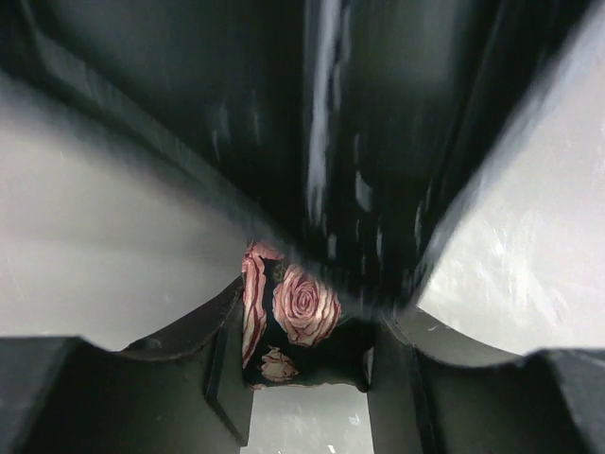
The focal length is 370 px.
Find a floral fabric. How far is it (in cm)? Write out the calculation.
Pixel: (301, 340)
Endpoints: (244, 315), (349, 316)
Size in pixels = √((349 - 244)² + (316 - 315)²) = 105 px
True size ≈ 3.0 cm
Depth = focal length · true size / size in pixels = 370 · 3.0 / 105 = 10.6 cm
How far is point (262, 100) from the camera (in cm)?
4.7
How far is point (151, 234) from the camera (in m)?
0.148
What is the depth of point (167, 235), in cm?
14.8
